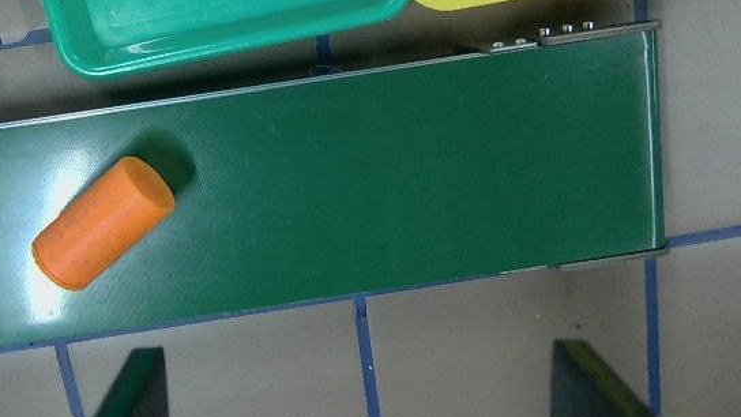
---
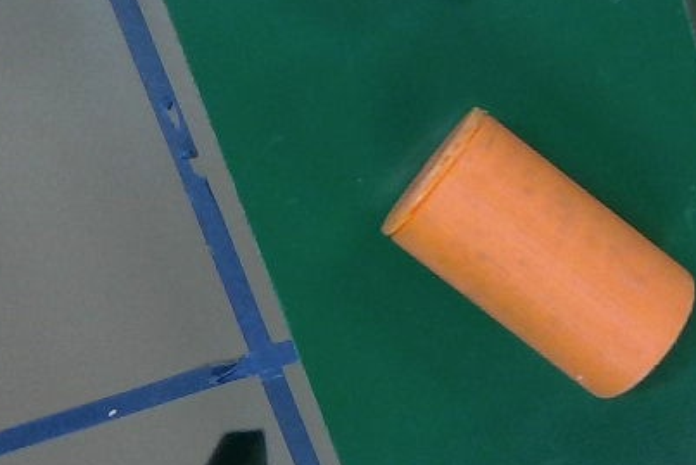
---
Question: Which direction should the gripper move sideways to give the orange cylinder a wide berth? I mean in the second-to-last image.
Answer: right

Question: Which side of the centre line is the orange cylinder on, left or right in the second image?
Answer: right

